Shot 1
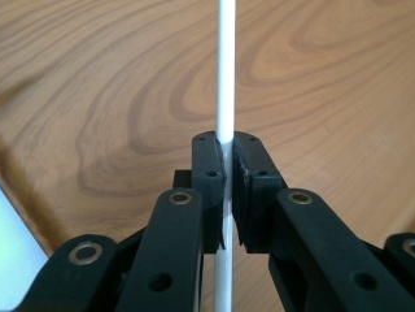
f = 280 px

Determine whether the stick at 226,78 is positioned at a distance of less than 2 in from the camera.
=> no
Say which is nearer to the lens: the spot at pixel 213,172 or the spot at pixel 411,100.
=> The spot at pixel 213,172, I think.
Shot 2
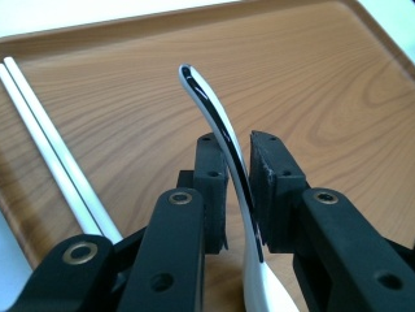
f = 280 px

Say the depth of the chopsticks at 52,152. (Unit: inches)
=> The camera is 5.0 in from the chopsticks at 52,152.
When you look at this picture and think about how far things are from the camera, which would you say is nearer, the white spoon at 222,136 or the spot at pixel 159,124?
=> The white spoon at 222,136 is closest.
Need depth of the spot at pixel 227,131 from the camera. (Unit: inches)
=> Roughly 3.7 in from the viewpoint.
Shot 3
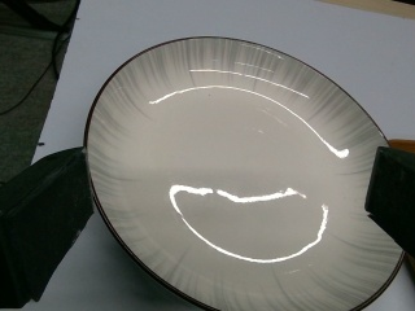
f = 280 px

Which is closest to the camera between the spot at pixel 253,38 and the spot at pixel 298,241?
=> The closer one is the spot at pixel 298,241.
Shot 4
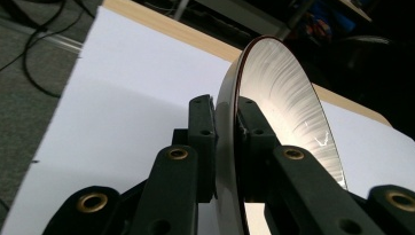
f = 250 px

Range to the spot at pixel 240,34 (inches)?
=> Maybe 88.4 in.
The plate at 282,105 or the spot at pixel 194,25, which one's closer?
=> The plate at 282,105 is closest.
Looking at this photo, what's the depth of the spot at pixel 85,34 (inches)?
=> Its depth is about 48.1 in.
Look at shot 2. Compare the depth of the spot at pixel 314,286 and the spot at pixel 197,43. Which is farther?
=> The spot at pixel 197,43 is farther.
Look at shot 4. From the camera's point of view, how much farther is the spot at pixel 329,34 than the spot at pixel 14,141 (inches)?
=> by 41.4 in
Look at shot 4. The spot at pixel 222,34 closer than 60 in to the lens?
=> no
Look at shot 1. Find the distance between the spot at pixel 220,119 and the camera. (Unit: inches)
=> About 4.1 in from the camera.
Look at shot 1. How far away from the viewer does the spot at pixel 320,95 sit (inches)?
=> It's 6.9 in away.
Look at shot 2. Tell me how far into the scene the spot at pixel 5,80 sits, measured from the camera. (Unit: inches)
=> Roughly 5.3 in from the viewpoint.
